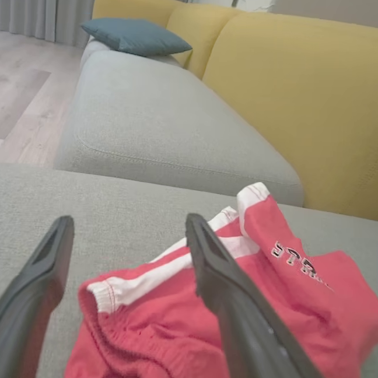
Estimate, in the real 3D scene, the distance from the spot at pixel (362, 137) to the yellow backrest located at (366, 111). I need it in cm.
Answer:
5.4 centimetres.
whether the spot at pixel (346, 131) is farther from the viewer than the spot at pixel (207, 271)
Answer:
Yes.
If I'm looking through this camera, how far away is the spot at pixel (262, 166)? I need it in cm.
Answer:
67.8 centimetres.
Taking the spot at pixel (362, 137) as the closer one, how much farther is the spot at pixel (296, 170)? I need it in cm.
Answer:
14.0 centimetres.
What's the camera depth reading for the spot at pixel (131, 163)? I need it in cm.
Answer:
54.3 centimetres.
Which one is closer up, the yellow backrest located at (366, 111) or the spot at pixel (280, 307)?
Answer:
The spot at pixel (280, 307).
